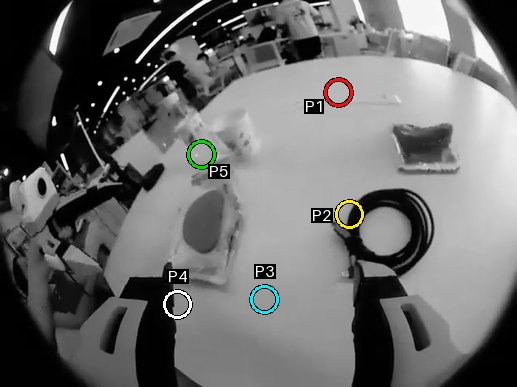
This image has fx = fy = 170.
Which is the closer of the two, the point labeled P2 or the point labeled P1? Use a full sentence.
Between the point labeled P1 and the point labeled P2, the nearer to the camera turns out to be the point labeled P2.

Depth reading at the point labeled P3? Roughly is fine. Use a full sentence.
The depth of the point labeled P3 is 16 centimeters.

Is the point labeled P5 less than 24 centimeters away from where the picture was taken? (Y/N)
N.

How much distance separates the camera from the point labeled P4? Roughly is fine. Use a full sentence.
The camera's distance to the point labeled P4 comes out to 19 centimeters.

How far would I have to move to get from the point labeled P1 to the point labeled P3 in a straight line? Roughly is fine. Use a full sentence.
The Euclidean distance from the point labeled P1 to the point labeled P3 measures 47 centimeters.

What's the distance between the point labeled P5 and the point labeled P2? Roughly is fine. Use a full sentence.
The distance of the point labeled P5 from the point labeled P2 is about 30 centimeters.

